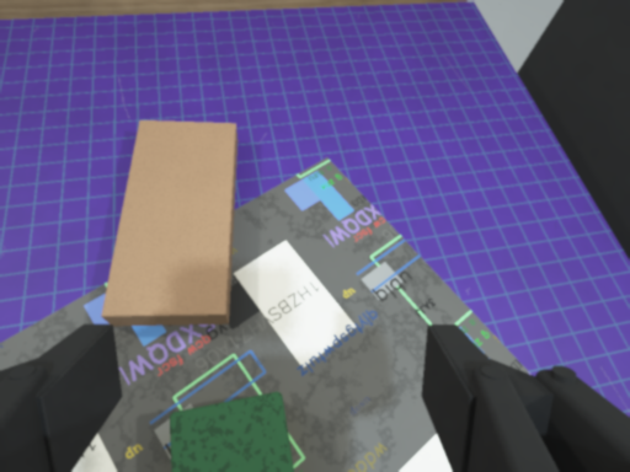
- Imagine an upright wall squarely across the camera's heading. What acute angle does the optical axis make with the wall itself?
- 29°
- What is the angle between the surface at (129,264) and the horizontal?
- 0°
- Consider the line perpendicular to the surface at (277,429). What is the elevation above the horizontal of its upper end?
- 90°
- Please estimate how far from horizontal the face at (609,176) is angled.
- 90°
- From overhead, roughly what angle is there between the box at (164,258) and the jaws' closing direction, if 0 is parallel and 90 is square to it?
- 87°
